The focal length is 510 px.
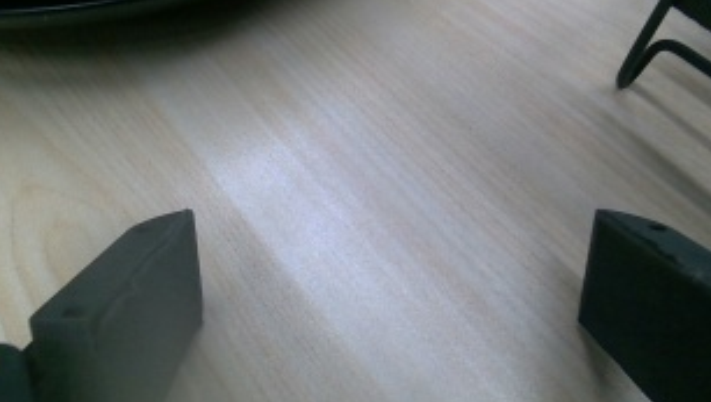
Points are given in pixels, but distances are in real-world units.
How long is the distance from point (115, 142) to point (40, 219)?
0.080 feet

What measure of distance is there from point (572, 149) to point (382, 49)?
0.056 meters

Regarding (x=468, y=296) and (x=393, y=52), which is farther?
(x=393, y=52)

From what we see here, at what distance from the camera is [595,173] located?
11.9 cm

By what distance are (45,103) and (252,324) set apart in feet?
0.272

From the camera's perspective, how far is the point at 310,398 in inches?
3.67

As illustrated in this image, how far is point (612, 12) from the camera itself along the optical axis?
14.6 centimetres

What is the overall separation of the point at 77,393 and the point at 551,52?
13.3cm

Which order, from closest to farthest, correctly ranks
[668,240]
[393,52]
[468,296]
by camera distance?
[668,240]
[468,296]
[393,52]

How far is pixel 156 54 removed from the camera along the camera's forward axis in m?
0.138

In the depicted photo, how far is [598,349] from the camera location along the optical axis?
0.098 metres

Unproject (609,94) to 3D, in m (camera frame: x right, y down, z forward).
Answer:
(0.065, -0.028, 0.131)

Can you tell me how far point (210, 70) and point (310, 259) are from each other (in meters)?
0.062

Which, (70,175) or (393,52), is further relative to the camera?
(393,52)

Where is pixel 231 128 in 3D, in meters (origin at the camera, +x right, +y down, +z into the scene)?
(-0.031, -0.018, 0.125)

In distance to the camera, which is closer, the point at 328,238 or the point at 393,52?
the point at 328,238

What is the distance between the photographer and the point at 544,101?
0.129m

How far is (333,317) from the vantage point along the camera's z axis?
0.101 metres

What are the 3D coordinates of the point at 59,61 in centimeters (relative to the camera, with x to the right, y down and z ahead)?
(-8.1, -3.8, 13.6)

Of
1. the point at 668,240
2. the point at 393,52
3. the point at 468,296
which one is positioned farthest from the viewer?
the point at 393,52

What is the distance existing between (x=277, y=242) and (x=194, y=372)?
0.102 feet

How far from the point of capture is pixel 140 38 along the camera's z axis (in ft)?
0.462

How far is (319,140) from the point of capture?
0.403 feet
